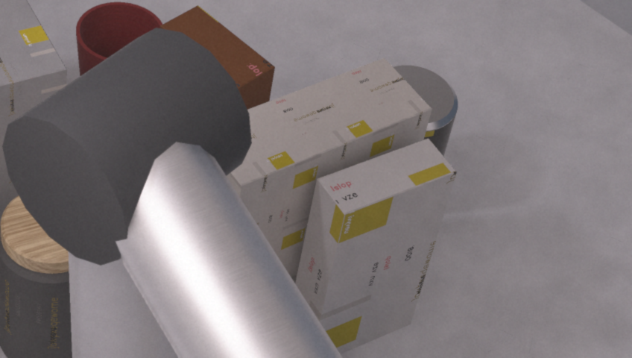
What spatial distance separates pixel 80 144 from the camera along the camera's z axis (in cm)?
76.6

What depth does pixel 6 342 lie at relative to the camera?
114.0 cm

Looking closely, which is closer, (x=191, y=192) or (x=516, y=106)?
(x=191, y=192)

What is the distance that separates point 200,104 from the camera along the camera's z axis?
80.7cm

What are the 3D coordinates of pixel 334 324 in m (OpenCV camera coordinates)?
(0.014, 0.108, 1.164)

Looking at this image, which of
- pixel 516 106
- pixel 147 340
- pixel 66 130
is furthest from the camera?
pixel 516 106

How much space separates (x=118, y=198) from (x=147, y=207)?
1.5 cm

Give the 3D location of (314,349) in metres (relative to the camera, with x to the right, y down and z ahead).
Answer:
(-0.001, 0.081, 0.748)

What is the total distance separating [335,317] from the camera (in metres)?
1.16

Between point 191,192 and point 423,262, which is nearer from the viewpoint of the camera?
point 191,192

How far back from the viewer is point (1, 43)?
1.07 meters

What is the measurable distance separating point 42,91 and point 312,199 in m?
0.20

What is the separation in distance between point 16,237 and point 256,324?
0.37 metres

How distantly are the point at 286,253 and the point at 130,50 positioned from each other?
0.34 m

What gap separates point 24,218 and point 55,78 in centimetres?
9.9

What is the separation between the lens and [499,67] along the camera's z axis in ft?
4.76

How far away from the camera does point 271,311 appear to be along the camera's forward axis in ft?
2.47

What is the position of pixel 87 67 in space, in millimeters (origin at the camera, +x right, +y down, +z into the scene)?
(-181, -88, 1243)

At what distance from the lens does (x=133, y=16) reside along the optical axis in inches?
50.22

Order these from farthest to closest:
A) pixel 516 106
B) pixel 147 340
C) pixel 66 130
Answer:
1. pixel 516 106
2. pixel 147 340
3. pixel 66 130

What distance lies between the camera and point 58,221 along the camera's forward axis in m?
0.82

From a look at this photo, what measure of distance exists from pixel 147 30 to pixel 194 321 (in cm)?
56.0
